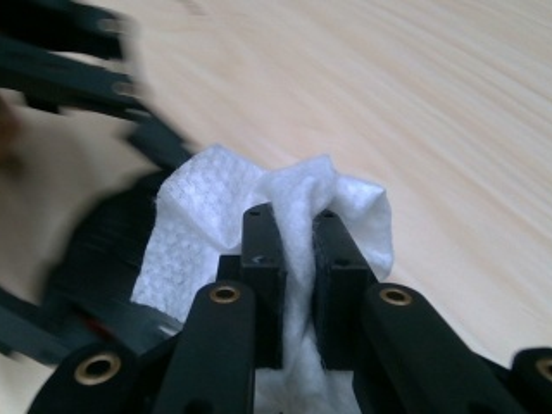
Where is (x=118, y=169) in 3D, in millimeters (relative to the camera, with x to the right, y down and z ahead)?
(-80, -19, 185)

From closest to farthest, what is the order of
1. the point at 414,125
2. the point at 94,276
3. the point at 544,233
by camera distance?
the point at 94,276 < the point at 544,233 < the point at 414,125

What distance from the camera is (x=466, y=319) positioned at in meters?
0.149

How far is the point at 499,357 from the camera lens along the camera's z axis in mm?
142

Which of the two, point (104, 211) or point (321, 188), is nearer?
point (321, 188)

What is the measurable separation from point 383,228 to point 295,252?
0.105 feet

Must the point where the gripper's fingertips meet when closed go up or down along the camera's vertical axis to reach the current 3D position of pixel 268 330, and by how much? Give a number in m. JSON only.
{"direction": "down", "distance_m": 0.017}

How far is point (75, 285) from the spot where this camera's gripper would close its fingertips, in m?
0.071

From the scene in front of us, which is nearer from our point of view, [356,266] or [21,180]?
[356,266]

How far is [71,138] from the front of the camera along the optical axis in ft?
0.642

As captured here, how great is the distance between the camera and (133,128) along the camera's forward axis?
0.129m

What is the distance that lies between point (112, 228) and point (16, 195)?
0.275 feet

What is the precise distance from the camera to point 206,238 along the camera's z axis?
8.6cm

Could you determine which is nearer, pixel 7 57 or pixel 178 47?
pixel 7 57

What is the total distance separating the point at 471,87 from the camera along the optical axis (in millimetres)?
221

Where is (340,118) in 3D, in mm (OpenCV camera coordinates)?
(35, -48, 207)

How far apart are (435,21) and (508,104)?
83mm

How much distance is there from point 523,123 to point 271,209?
7.20 inches

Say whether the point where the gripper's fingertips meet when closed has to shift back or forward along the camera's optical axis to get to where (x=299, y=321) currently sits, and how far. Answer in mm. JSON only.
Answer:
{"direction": "back", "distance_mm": 34}

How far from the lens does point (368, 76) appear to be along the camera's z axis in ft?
0.741

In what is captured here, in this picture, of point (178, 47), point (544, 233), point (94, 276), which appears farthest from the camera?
point (178, 47)

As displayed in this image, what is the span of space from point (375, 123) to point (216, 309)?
0.554 feet

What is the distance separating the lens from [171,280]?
9.1 cm

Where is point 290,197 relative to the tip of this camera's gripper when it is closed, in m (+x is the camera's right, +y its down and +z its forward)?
(0.002, -0.009, -0.027)

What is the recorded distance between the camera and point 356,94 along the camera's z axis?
21.8 cm

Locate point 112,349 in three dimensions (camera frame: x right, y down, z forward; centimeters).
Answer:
(-2.5, 2.2, 5.6)

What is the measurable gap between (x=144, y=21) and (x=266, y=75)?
0.105m
